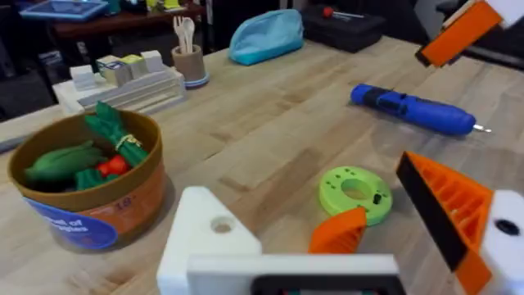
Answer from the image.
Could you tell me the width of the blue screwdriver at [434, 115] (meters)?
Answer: 0.045 metres
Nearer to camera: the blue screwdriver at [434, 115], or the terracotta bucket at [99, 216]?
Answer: the terracotta bucket
